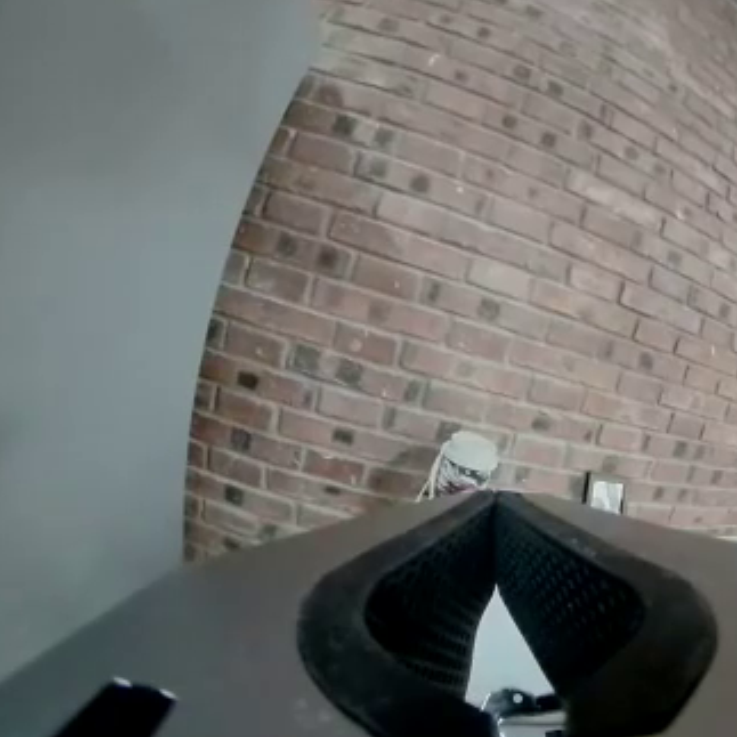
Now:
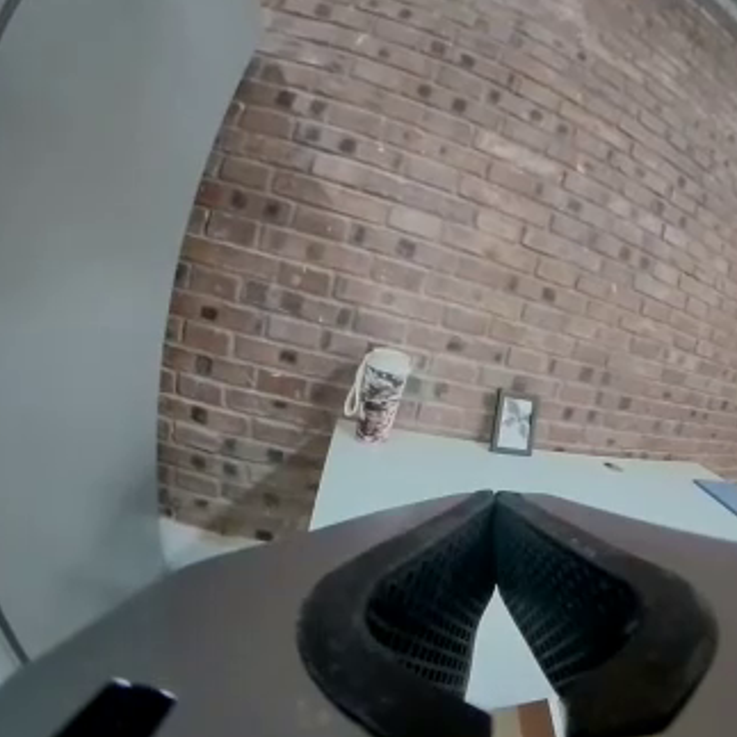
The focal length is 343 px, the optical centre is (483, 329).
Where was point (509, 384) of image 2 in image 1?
[599, 465]
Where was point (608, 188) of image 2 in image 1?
[707, 236]
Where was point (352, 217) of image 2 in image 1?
[425, 271]
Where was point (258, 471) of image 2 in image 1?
hidden
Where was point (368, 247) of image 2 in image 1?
[443, 307]
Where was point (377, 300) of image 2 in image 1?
[453, 370]
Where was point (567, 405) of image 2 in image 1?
[658, 484]
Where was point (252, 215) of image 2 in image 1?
[302, 265]
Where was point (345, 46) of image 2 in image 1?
[415, 67]
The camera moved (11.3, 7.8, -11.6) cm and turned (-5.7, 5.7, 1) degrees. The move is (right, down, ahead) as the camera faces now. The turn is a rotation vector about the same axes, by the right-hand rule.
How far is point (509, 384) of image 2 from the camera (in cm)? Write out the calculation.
Match in image 1: (599, 465)
Lens distortion: too large to triangulate
Estimated depth ≈ 83.9 cm
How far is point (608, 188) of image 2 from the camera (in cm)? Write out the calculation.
Match in image 1: (707, 236)
Lens distortion: too large to triangulate
Estimated depth ≈ 84.1 cm
